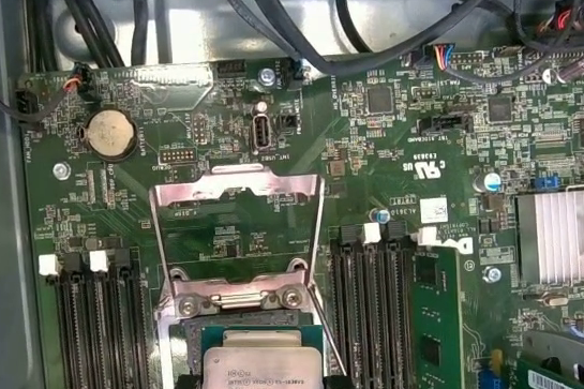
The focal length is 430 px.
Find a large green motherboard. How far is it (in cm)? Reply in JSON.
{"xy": [404, 141], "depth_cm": 19.7}
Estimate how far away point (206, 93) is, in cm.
19.1
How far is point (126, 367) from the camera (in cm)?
19.0
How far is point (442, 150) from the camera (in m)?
0.198
